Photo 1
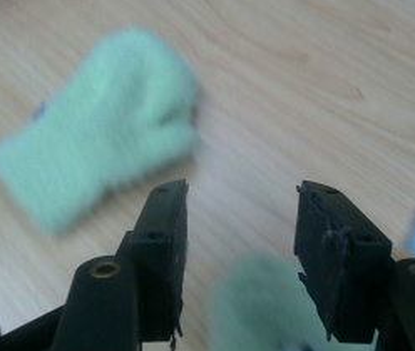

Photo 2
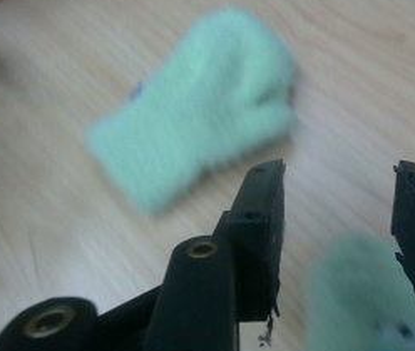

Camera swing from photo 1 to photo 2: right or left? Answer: left
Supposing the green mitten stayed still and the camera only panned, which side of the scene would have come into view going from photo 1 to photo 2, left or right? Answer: left
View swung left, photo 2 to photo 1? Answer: no
